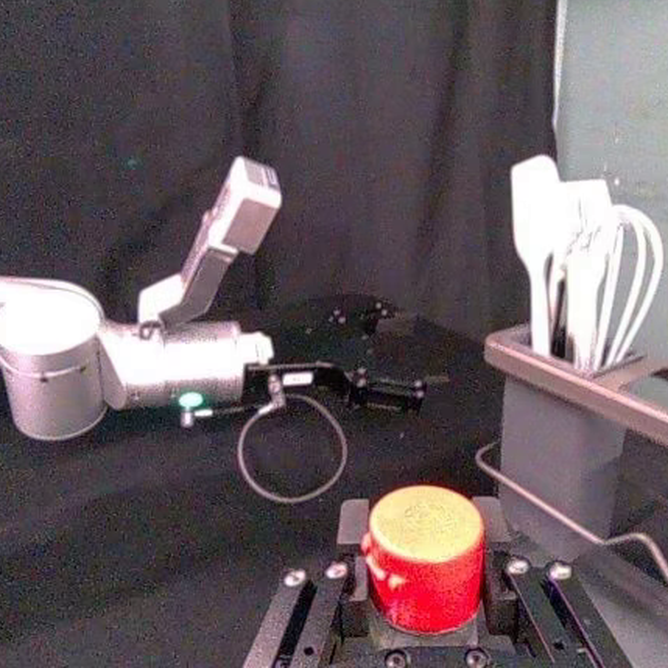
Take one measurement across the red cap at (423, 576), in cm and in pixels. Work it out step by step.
True span ≈ 2.7 cm
Opposite edges: (423, 486), (423, 632)
Span in the image = 632 - 486 = 146 px
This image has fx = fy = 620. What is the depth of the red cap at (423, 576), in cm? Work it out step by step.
Depth = focal length × true span / span in the image = 620 × 2.7 / 146 = 11.5 cm
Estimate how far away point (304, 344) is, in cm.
45.1
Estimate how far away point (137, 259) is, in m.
0.789
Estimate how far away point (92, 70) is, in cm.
70.1
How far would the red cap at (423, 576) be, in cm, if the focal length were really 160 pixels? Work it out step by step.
Depth = focal length × true span / span in the image = 160 × 2.7 / 146 = 3.0 cm
